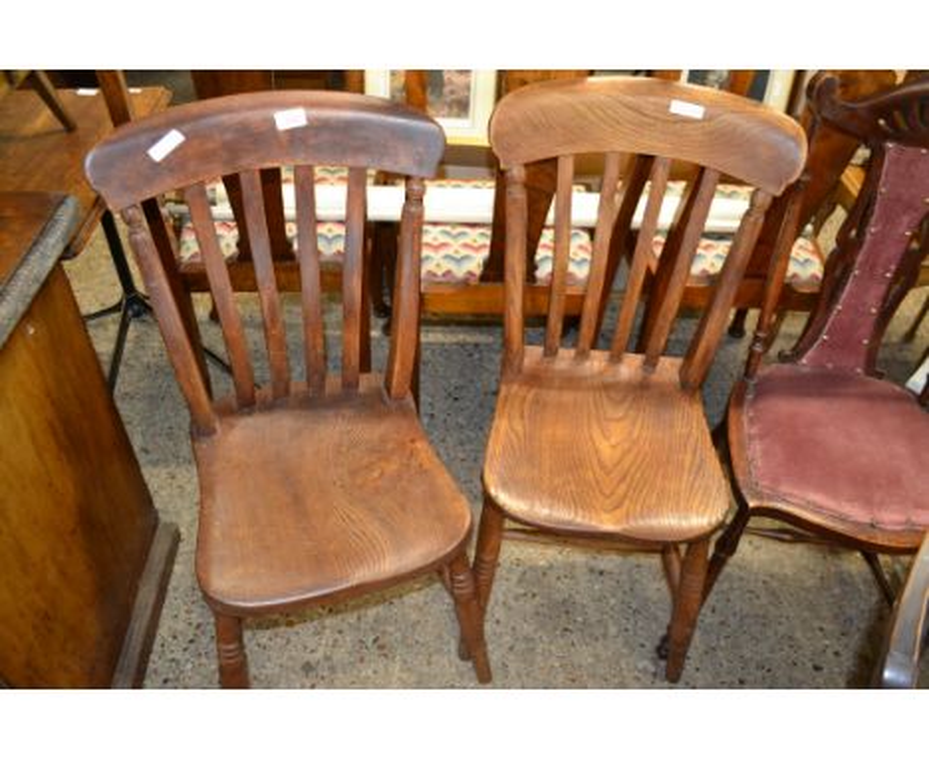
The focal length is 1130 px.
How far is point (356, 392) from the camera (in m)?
1.672
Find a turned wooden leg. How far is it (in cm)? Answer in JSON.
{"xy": [685, 607], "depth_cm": 166.3}
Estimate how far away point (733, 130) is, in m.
1.507
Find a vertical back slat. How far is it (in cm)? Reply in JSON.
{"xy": [266, 283], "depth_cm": 153.2}
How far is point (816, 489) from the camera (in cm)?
158.0
